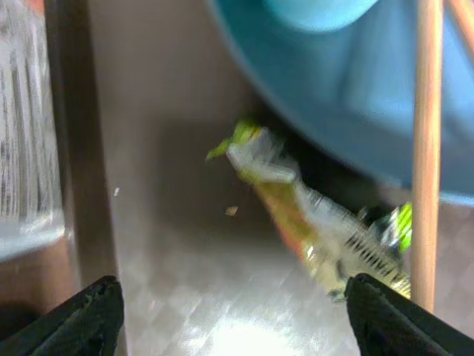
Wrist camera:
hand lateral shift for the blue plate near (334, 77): right by 4.8 centimeters
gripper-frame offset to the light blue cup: right by 3.6 centimeters; up by 7.5 centimeters; forward by 8.9 centimeters
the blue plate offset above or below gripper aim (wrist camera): up by 4.9 centimeters
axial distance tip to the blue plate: 8.3 centimeters
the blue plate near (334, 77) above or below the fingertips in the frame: above
